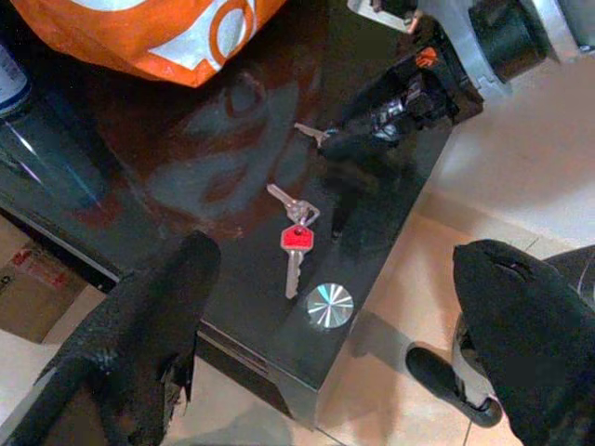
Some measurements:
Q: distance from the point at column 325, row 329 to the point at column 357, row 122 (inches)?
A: 5.3 inches
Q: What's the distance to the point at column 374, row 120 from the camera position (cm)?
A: 23.9 centimetres
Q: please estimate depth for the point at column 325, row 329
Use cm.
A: 22.9 centimetres
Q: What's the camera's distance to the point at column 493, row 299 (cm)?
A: 8.4 centimetres
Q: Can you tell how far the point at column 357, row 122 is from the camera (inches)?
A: 9.9 inches
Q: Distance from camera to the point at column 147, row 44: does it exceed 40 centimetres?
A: nope
